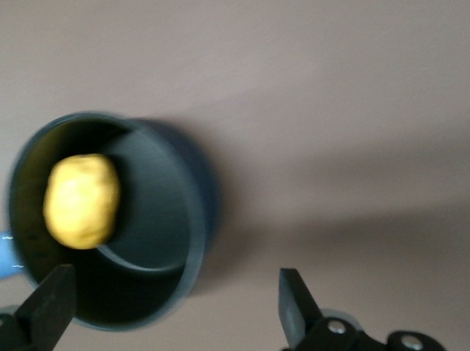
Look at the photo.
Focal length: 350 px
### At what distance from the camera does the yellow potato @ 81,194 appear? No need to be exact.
I'd say 31 cm.

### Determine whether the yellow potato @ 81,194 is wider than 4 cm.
yes

